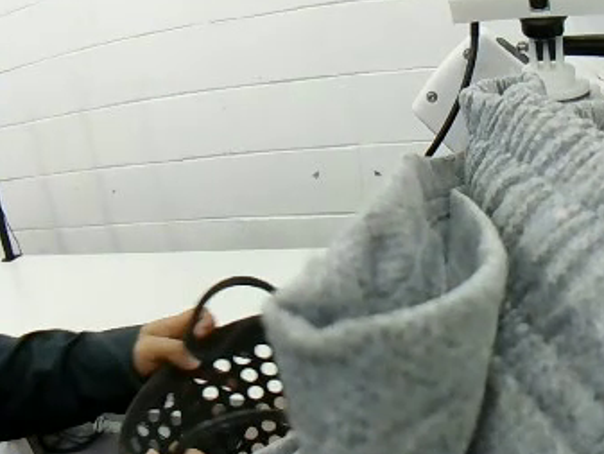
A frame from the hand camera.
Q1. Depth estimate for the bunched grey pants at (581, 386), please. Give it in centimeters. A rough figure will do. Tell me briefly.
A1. From the lens, the bunched grey pants at (581, 386) is about 7 centimeters away.

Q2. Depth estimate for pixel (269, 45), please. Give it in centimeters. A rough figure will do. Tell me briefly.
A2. From the lens, pixel (269, 45) is about 165 centimeters away.

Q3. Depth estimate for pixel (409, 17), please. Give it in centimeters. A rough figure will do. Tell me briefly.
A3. From the lens, pixel (409, 17) is about 153 centimeters away.

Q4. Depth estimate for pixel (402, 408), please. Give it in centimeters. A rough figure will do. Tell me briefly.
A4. From the lens, pixel (402, 408) is about 8 centimeters away.

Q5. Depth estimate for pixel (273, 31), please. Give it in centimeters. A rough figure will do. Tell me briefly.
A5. From the lens, pixel (273, 31) is about 163 centimeters away.

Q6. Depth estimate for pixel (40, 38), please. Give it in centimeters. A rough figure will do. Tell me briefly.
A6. From the lens, pixel (40, 38) is about 184 centimeters away.

